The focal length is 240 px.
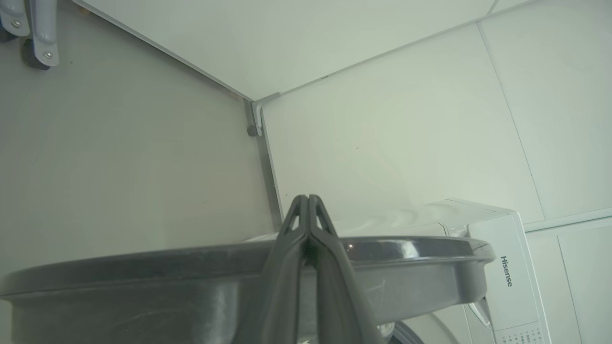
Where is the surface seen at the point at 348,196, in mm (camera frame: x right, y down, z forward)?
(191, 133, 1035)

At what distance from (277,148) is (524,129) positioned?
39.36 inches

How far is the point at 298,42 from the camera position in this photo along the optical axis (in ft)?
2.727

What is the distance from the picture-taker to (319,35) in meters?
0.812

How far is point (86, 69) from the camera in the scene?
60.4 cm

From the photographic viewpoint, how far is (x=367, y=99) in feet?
3.349

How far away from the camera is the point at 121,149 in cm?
63.2

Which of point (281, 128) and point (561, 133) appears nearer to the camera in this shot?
point (561, 133)

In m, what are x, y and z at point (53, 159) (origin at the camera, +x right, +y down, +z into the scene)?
(-0.550, -0.017, 0.483)

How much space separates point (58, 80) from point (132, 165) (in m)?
0.261

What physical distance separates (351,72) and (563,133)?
798 millimetres

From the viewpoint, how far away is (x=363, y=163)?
1015mm

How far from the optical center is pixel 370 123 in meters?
1.012

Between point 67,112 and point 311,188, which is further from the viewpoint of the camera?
point 311,188

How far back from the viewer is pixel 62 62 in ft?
1.813

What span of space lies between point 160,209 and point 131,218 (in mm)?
87

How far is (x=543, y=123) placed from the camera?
769mm

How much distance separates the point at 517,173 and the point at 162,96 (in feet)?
4.212

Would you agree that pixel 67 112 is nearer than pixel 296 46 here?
Yes

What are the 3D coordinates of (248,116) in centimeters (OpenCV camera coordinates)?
(-32.0, -28.2, 132.0)

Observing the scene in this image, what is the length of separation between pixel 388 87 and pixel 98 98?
3.275ft
